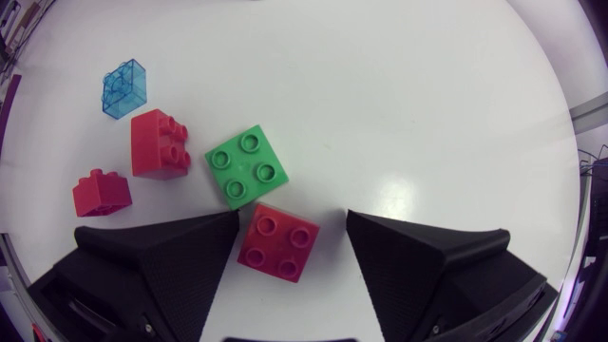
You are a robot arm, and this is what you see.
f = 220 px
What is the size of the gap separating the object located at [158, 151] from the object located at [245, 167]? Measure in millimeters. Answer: 14
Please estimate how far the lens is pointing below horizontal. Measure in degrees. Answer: 82
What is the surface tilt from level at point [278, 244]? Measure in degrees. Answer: 1
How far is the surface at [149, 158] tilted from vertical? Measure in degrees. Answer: 88
